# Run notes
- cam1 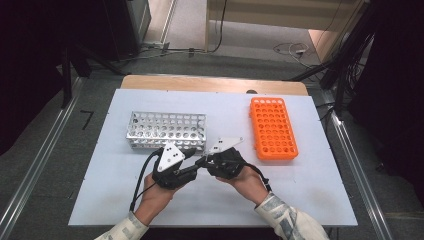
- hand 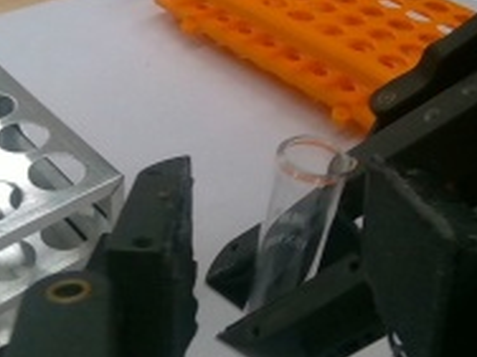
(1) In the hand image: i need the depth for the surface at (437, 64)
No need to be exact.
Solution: 6 inches
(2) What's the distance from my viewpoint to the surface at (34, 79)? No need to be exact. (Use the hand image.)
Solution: 14 inches
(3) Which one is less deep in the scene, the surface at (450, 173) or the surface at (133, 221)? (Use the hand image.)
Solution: the surface at (133, 221)
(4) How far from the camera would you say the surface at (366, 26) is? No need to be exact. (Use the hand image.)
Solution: 14 inches
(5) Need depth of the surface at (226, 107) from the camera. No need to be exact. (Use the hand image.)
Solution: 14 inches
